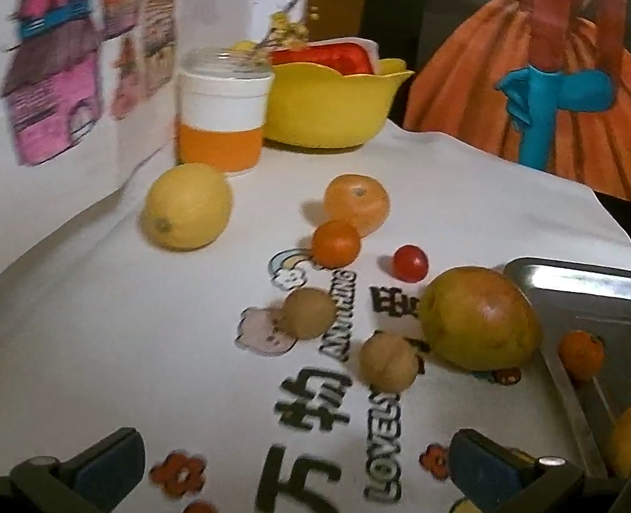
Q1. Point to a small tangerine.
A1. 581,354

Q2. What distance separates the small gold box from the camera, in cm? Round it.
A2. Small gold box not visible

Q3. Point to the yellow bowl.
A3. 331,106

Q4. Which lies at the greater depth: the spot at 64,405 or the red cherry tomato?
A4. The red cherry tomato

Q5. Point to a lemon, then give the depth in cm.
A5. 187,205, 28 centimeters

